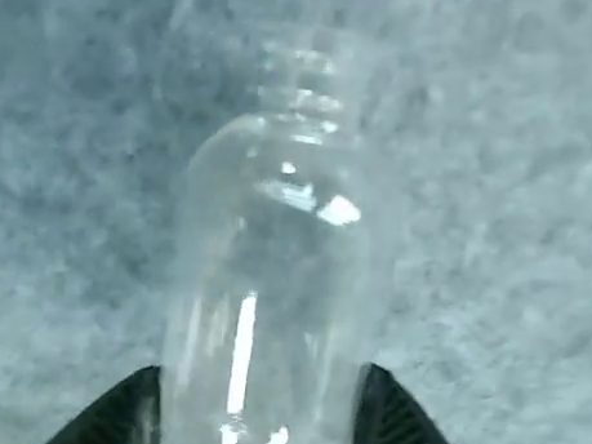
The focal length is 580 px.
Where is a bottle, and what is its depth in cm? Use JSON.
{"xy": [286, 231], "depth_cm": 12.4}
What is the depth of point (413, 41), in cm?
12.1
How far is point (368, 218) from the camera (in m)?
0.127
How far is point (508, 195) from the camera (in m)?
0.133
